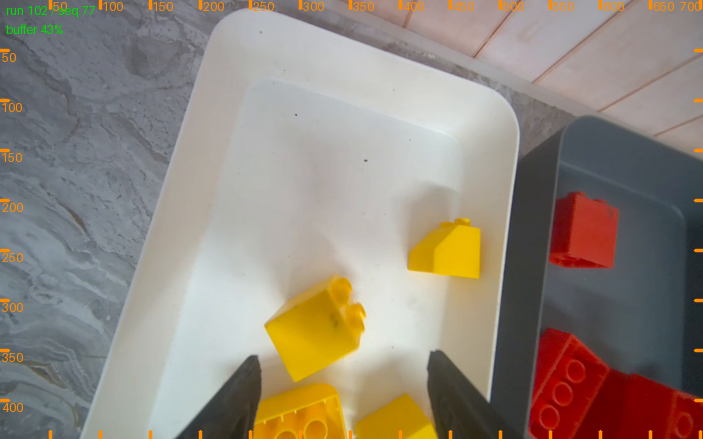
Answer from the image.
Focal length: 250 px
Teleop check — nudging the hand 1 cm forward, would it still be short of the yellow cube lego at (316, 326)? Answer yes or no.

yes

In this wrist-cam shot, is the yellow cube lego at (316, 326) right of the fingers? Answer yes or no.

no

